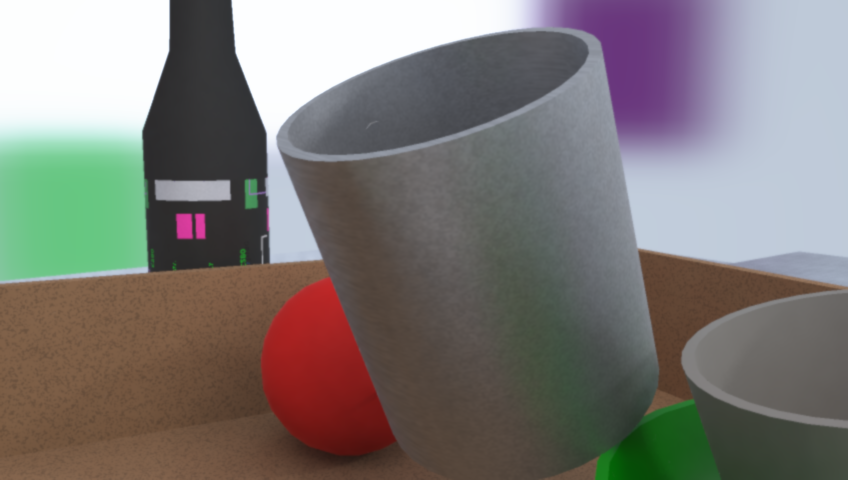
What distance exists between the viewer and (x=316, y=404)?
0.285 meters

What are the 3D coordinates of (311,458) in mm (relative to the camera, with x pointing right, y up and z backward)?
(-47, -91, -313)

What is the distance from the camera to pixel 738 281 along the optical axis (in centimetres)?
35.0

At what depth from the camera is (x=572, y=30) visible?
19.4cm

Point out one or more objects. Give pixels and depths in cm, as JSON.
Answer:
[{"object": "mug", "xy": [483, 249], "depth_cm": 16.1}]

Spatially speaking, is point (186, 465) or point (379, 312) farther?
point (186, 465)

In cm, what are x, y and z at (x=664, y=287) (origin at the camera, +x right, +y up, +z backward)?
(12.5, -2.5, -39.2)

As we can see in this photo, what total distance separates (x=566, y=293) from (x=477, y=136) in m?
0.045

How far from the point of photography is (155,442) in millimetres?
329

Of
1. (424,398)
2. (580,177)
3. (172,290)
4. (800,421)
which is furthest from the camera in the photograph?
(172,290)

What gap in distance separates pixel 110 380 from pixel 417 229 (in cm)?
22.6

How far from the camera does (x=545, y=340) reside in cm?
17.3

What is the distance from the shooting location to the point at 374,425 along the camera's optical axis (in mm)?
291

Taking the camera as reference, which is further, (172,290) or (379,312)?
(172,290)

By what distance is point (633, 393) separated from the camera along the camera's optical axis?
19.4 centimetres

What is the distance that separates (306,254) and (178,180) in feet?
16.112

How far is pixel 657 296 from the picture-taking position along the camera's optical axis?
397 mm

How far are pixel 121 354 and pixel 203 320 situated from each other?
1.47 inches
